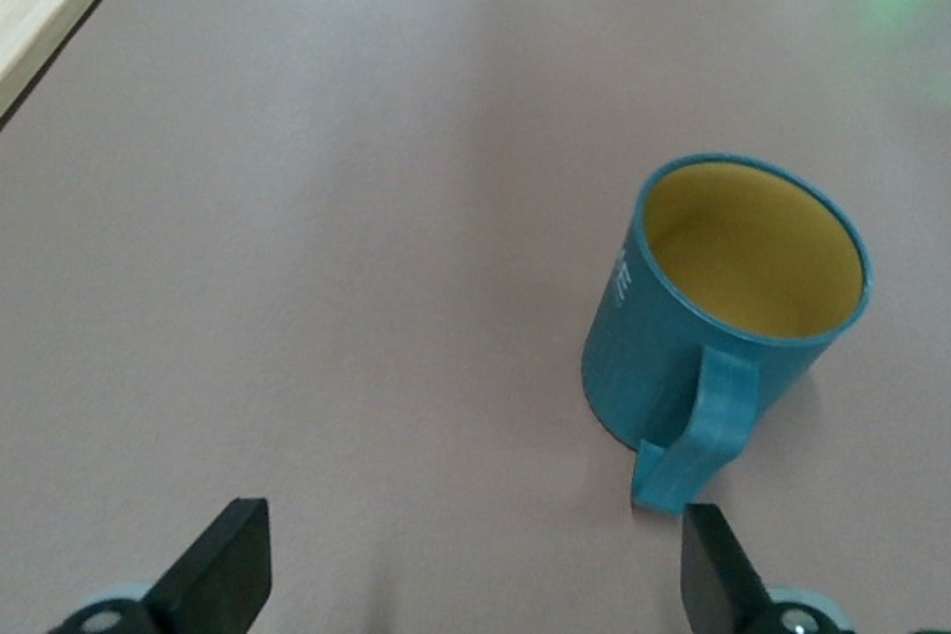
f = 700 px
What's the cup at pixel (740, 275)'s width? 6.6 centimeters.
What is the maximum extent of the cup at pixel (740, 275)? 11.5 centimeters.
